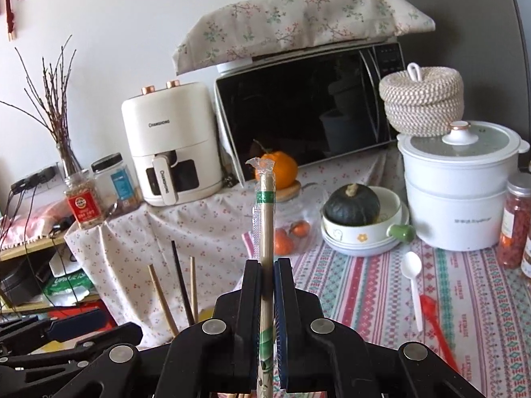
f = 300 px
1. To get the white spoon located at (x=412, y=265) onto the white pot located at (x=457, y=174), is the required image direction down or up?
up
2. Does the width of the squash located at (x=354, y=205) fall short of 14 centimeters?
yes
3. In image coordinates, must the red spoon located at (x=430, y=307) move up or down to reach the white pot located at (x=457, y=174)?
up
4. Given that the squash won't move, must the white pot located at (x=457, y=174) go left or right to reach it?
left
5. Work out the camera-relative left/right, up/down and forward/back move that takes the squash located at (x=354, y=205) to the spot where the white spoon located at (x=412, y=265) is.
right 8.8 centimeters, then down 9.8 centimeters, then back 6.9 centimeters
